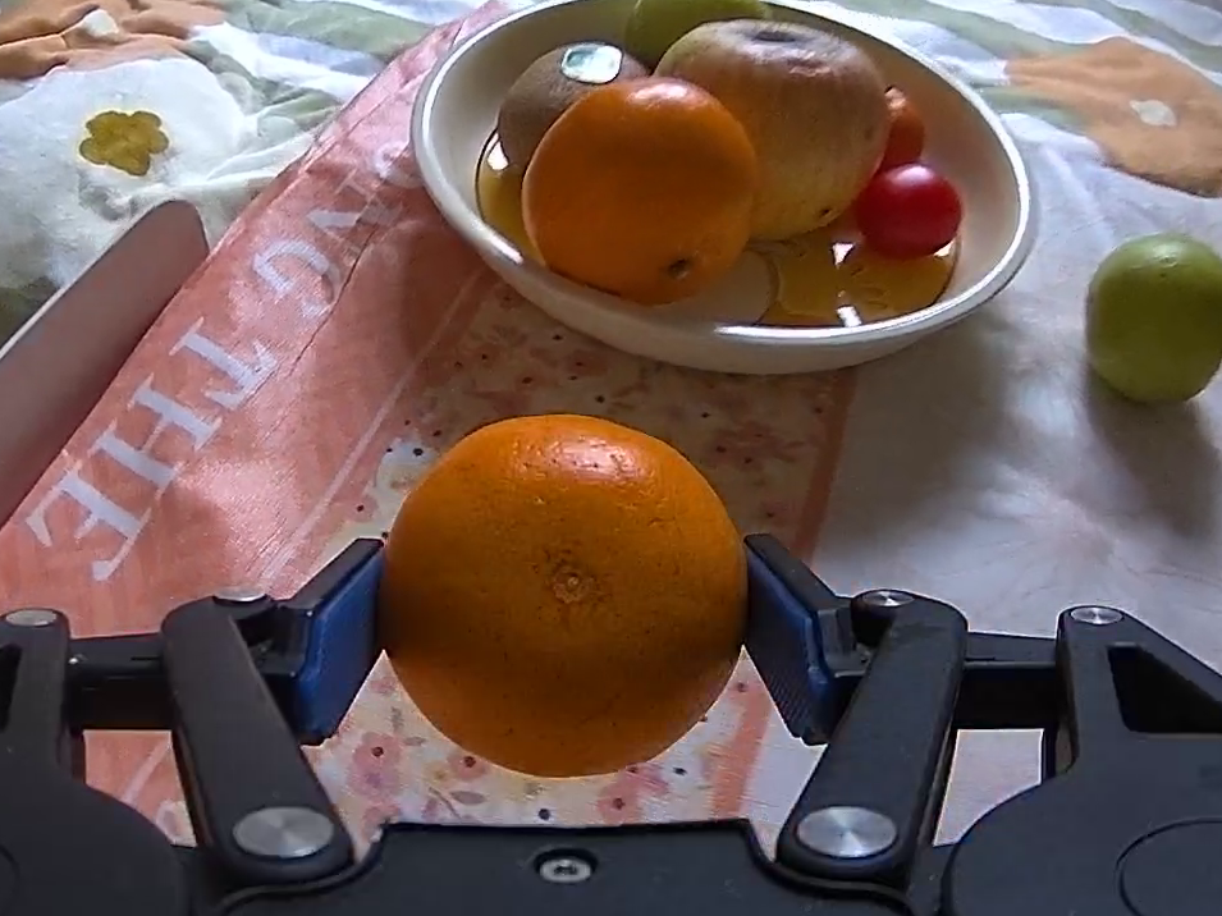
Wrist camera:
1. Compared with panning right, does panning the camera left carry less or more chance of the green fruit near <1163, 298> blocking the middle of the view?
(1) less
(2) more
1
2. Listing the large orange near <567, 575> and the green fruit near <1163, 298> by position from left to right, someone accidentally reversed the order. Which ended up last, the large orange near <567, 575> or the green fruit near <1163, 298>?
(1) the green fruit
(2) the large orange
2
